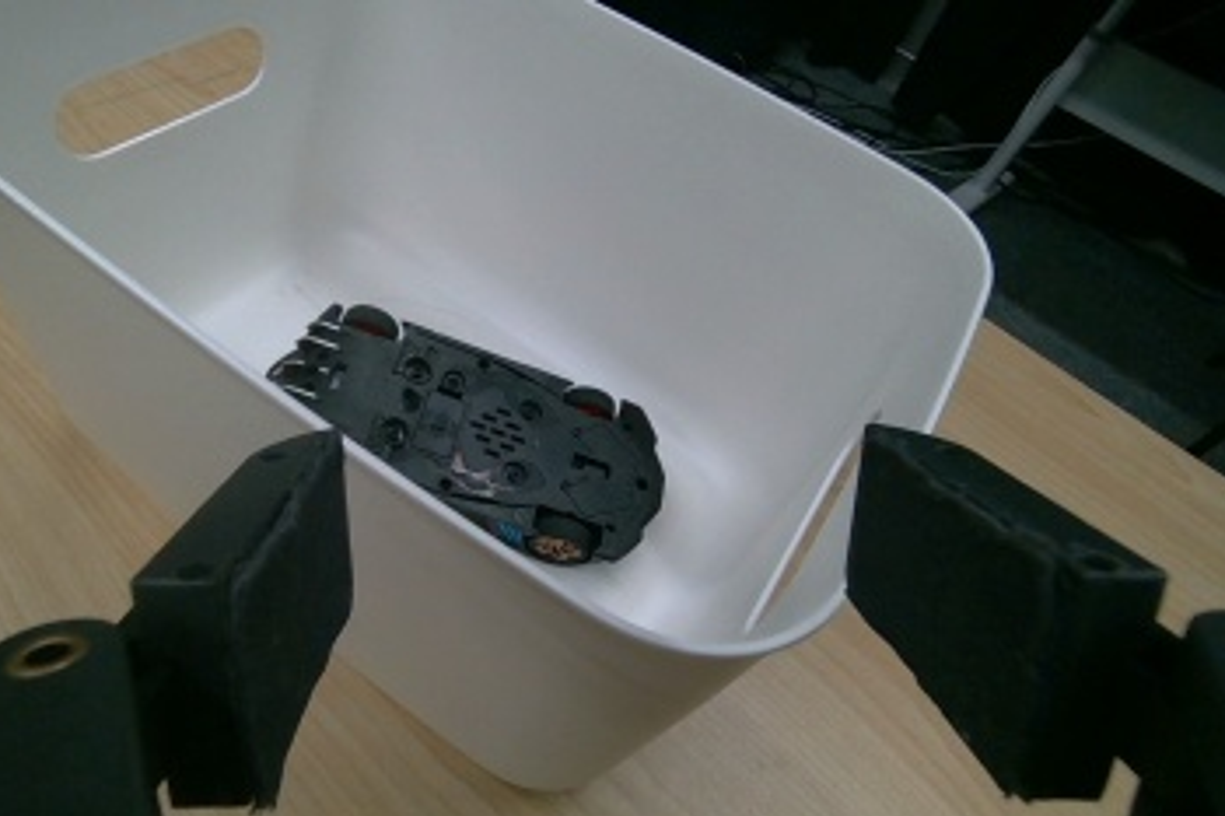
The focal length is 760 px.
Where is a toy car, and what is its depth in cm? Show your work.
Position in the image: (484, 429)
Endpoints: (280, 359), (657, 510)
Span in pixels = sqrt((657 - 280)^2 + (510 - 359)^2) = 406 px
Actual span ≈ 15.6 cm
Distance from the camera = focal length * actual span / span in pixels = 760 * 15.6 / 406 = 29.2 cm
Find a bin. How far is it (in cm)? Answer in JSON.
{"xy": [915, 225], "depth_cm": 23.0}
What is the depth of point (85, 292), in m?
0.175
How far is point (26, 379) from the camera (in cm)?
29.7
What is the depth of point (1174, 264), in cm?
174.8
